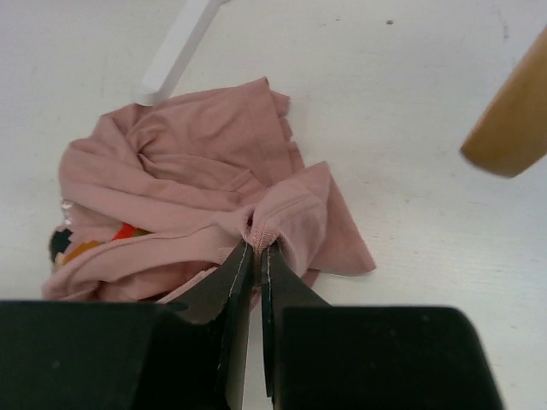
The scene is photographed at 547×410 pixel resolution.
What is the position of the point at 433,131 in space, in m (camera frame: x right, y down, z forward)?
(0.153, -0.076, 0.319)

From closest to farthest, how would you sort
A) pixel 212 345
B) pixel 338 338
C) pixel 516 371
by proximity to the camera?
pixel 338 338, pixel 212 345, pixel 516 371

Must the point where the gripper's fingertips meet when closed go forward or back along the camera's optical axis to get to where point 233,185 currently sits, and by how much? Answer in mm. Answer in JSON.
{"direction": "forward", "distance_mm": 177}

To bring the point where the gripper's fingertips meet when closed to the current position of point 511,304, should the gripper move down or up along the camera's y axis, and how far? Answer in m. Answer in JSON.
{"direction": "down", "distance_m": 0.061}

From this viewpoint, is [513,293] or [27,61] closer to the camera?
[513,293]

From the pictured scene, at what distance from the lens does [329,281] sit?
305 mm

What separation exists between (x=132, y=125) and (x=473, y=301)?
14.97 inches

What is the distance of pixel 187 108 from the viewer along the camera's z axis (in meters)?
0.333

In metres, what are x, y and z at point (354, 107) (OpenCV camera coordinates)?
(0.082, -0.105, 0.341)

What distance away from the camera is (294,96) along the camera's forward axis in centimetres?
35.8

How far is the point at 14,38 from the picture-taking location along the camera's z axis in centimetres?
47.0

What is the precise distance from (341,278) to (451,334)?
280mm

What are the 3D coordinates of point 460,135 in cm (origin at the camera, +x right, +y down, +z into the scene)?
(17.6, -7.1, 31.3)

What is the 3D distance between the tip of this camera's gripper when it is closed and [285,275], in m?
0.048

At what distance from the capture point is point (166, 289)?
25.5 cm

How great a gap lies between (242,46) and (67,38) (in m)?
0.254

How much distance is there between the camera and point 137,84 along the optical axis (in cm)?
40.6

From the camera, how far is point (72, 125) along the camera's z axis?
0.411 m

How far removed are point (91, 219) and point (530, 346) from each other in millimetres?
401

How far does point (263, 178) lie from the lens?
0.328 meters

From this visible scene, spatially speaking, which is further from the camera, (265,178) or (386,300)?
(265,178)

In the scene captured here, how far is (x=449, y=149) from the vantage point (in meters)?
0.312

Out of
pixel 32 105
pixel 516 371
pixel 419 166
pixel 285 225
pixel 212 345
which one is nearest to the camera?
pixel 212 345

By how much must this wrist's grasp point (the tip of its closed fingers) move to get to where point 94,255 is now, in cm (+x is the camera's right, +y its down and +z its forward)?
(-12.5, 1.7, 9.3)

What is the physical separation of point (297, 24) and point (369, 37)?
0.272 feet

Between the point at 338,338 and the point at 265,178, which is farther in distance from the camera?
the point at 265,178

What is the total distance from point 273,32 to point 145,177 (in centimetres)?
22.1
